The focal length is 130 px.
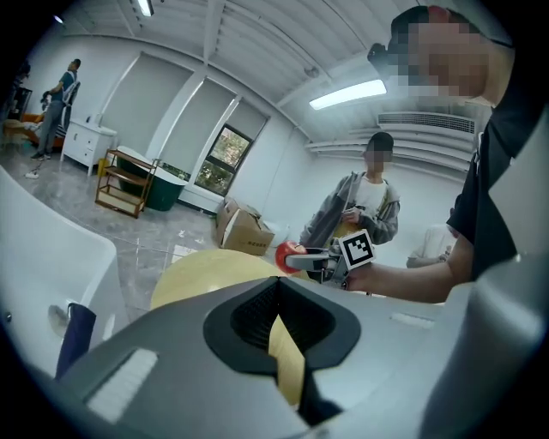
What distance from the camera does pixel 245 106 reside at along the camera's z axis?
7.475 feet

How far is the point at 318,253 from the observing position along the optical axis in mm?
300

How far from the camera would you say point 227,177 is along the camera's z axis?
275.7cm

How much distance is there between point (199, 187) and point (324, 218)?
270.6cm

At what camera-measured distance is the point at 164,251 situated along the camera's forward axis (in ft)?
3.600

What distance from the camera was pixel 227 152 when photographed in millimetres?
2553

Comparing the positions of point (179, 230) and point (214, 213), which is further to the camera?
point (214, 213)

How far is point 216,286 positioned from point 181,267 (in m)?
0.130

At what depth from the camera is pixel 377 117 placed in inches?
48.93

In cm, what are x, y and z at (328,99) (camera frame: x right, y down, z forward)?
(71.5, -160.6, 135.2)

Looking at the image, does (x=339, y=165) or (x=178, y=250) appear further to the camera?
(x=339, y=165)

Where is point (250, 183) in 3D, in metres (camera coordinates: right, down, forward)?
(-0.571, -0.752, 2.853)

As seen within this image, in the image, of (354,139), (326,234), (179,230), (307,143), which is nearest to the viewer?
(326,234)

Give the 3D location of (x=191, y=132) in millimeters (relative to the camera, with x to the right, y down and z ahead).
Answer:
(-1661, -1652, 2019)

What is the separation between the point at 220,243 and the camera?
5.813 feet

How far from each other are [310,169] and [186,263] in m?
3.451

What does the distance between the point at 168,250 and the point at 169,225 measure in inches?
21.19

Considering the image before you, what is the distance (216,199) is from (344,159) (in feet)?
9.561

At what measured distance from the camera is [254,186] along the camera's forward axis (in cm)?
290.1

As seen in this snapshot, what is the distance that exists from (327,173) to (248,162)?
180.0 cm

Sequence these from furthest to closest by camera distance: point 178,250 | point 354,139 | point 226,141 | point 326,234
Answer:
point 226,141 → point 354,139 → point 178,250 → point 326,234

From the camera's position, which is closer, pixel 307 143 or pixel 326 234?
pixel 326 234

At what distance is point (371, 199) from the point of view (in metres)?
0.711
